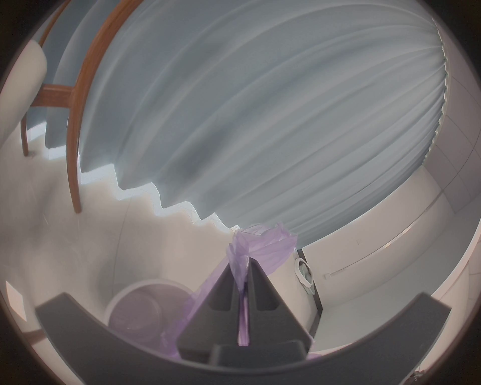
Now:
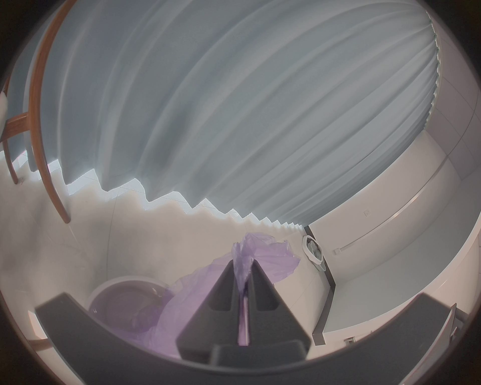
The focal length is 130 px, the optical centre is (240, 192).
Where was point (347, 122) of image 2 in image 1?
[350, 159]
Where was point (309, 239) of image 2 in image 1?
[301, 262]
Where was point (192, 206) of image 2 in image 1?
[202, 218]
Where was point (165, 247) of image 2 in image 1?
[172, 254]
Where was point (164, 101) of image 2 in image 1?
[203, 120]
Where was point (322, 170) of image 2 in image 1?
[323, 199]
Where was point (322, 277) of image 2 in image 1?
[311, 301]
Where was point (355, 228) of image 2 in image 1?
[346, 255]
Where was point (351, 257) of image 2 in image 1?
[340, 283]
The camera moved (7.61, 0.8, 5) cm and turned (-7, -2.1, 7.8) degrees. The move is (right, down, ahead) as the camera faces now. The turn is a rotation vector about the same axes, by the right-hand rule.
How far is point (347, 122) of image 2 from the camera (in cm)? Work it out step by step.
Same point in image 1: (350, 159)
Lens distortion: too large to triangulate
Estimated depth ~ 45.0 cm
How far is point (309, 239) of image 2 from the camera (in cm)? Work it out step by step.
Same point in image 1: (301, 262)
Lens distortion: too large to triangulate
Estimated depth ~ 159.1 cm
